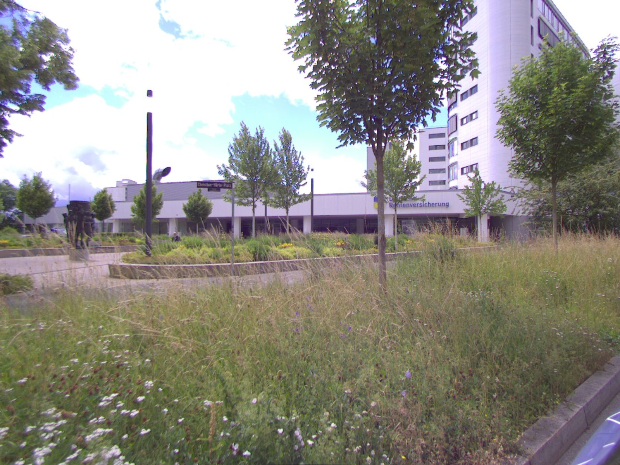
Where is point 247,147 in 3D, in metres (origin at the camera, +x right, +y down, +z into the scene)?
(-3.17, -4.16, 19.42)

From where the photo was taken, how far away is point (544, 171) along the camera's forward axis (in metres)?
11.7

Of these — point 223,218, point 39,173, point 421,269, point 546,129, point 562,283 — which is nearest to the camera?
point 562,283

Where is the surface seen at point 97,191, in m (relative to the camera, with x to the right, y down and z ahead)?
(-20.66, -3.84, 37.41)

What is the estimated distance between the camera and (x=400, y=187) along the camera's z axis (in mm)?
21951

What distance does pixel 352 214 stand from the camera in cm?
4572

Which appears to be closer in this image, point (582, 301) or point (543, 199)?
point (582, 301)

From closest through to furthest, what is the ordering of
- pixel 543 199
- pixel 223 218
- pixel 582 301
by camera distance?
pixel 582 301 → pixel 543 199 → pixel 223 218

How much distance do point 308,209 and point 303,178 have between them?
22.5 m

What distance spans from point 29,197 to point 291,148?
22370 mm

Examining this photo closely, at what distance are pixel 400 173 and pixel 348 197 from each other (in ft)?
77.5

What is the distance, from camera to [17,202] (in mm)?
30507

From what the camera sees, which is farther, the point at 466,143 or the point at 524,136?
the point at 466,143

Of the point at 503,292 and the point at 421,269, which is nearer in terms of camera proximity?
the point at 503,292

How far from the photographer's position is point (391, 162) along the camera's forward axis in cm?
2105

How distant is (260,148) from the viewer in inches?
811

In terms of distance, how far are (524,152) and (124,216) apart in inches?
2109

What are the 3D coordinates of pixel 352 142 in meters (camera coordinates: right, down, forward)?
(0.72, -1.46, 6.44)

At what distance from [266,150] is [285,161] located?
3.01m

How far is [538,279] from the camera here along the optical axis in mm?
6822

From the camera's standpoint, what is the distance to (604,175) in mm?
16735

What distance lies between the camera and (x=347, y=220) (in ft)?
188

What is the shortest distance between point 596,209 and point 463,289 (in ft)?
48.2
